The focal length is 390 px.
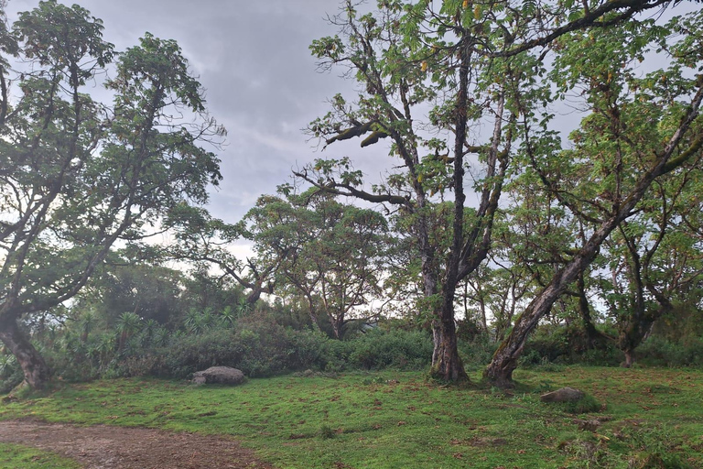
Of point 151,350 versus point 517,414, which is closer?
point 517,414

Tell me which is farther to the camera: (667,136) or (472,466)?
(667,136)

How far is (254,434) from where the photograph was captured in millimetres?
7590

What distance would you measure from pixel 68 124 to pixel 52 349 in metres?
9.82

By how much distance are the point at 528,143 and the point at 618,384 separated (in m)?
7.10

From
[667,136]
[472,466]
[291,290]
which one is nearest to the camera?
[472,466]

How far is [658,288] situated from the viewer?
14.4 meters

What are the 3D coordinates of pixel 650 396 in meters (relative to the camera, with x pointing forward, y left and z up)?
(8.99, -6.95, -3.76)

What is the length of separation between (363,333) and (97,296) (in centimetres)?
1451

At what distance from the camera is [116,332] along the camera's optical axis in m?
17.2

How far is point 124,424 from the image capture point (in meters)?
9.01

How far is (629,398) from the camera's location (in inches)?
349

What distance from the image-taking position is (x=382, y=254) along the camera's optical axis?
23469mm

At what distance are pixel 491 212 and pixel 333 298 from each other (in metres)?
15.4

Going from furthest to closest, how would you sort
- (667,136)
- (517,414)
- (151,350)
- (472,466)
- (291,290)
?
(291,290) → (151,350) → (667,136) → (517,414) → (472,466)

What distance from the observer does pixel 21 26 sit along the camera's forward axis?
41.6ft

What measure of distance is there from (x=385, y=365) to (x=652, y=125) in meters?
12.6

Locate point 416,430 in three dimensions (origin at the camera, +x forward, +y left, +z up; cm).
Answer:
(691, -117, -349)

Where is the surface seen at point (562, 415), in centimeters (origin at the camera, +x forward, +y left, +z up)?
(750, -409, -351)

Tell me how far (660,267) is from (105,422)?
18981 millimetres

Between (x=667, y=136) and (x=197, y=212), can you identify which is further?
(x=197, y=212)

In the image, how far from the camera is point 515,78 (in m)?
9.34

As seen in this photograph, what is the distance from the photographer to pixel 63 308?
57.4 ft
